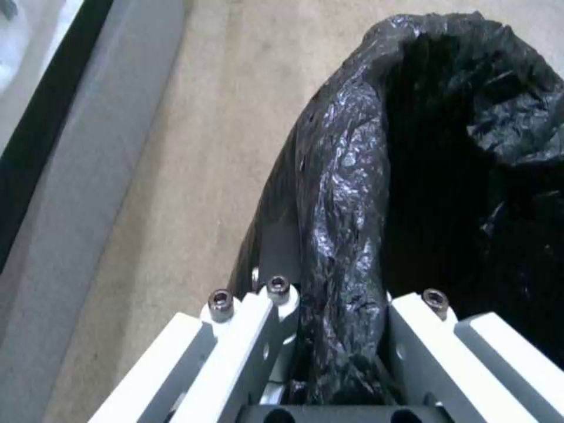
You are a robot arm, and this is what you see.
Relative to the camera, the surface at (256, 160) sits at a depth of 59.4 cm.
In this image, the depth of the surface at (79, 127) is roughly 43.5 cm.
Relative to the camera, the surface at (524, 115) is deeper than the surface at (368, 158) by 5.5 cm.
